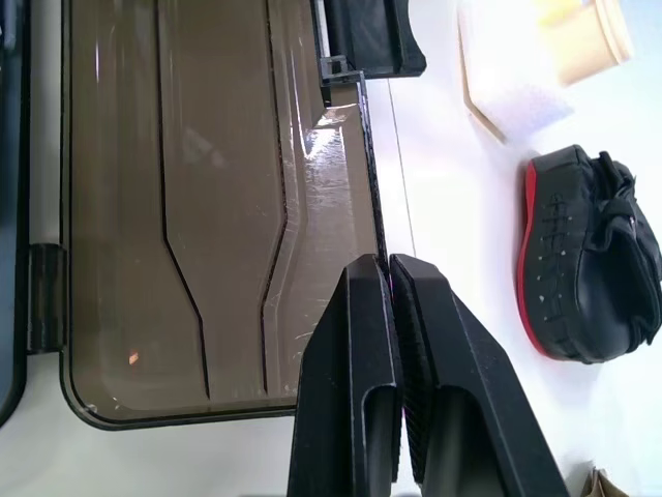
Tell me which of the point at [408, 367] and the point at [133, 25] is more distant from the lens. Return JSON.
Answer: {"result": "point at [133, 25]"}
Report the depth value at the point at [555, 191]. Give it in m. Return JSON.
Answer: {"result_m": 0.329}
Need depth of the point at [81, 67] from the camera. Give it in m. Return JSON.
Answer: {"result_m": 0.128}
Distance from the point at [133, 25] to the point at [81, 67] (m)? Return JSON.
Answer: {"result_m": 0.023}
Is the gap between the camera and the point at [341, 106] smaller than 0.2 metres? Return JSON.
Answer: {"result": true}
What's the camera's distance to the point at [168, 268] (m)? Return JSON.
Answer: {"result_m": 0.126}
